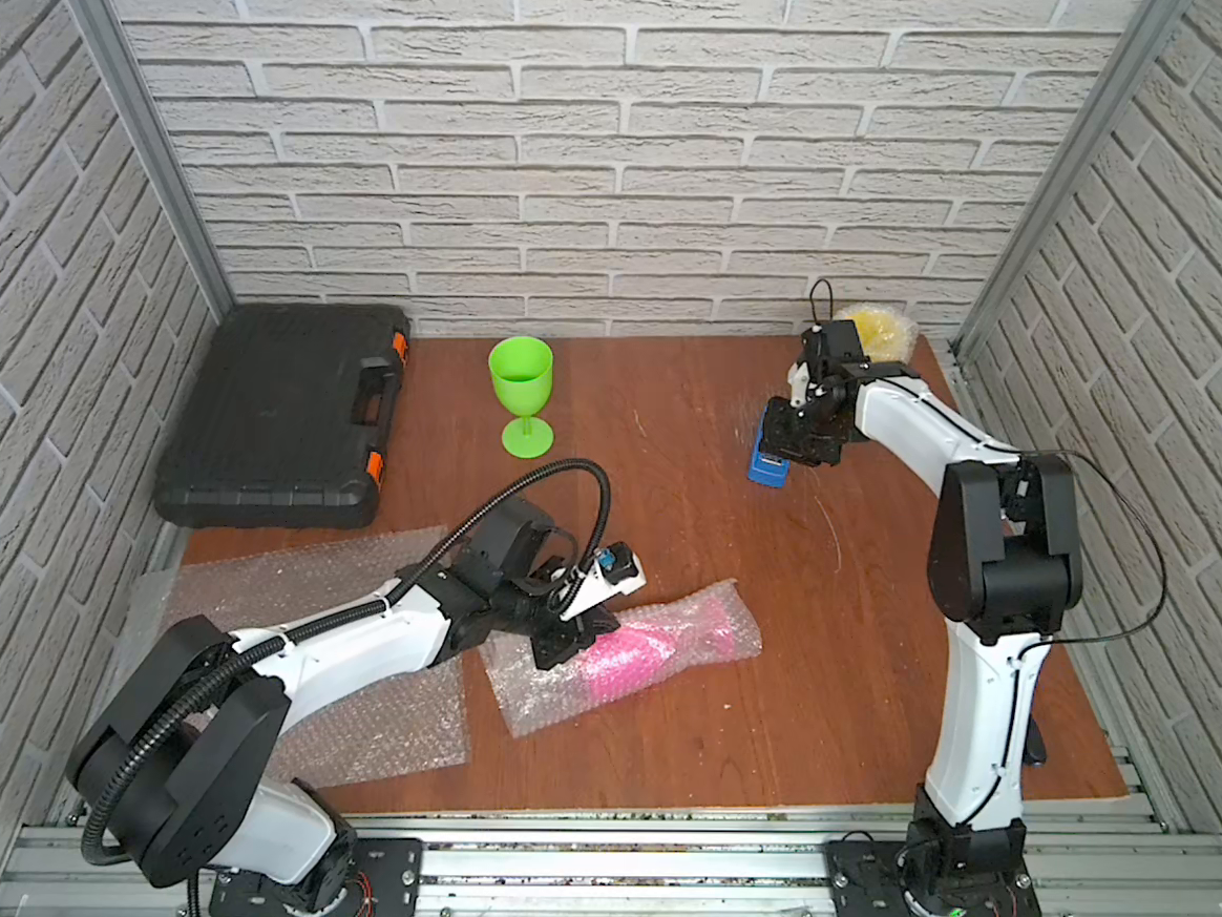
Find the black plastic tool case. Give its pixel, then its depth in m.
(285, 415), 1.033 m
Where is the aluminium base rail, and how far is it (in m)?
(738, 907), 0.747 m
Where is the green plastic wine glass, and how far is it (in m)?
(521, 366), 1.009 m
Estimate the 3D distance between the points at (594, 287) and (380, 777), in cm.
74.2
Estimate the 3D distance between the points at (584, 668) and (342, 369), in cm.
55.3
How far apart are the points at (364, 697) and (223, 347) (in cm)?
57.0
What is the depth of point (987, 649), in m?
0.593
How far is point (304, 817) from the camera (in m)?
0.604
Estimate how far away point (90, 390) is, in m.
0.876
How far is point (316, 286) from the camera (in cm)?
119.1
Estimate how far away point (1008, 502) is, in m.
0.614
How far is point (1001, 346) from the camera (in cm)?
118.7
